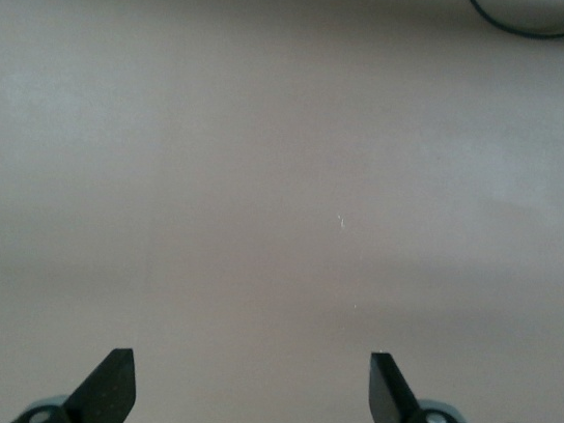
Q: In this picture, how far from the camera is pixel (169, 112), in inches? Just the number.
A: 21.2
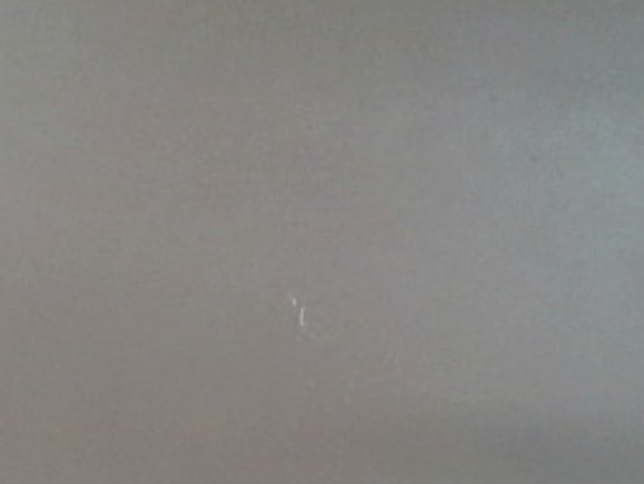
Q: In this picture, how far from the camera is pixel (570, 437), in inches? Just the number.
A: 23.9
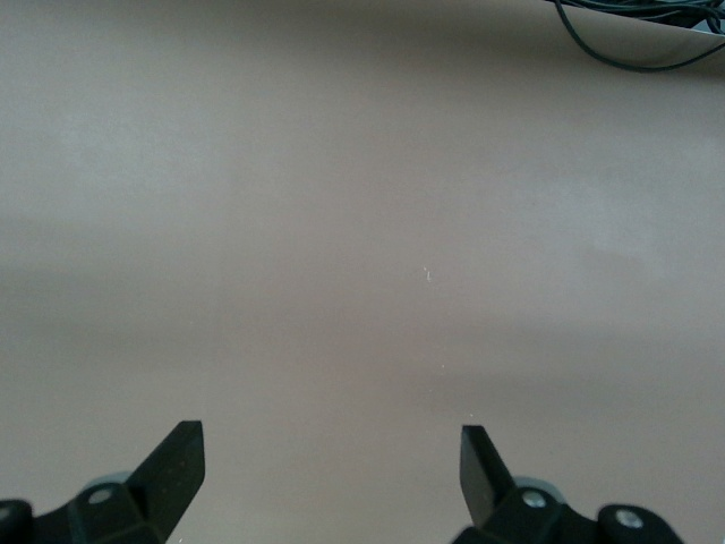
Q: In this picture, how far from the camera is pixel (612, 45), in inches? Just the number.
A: 21.6
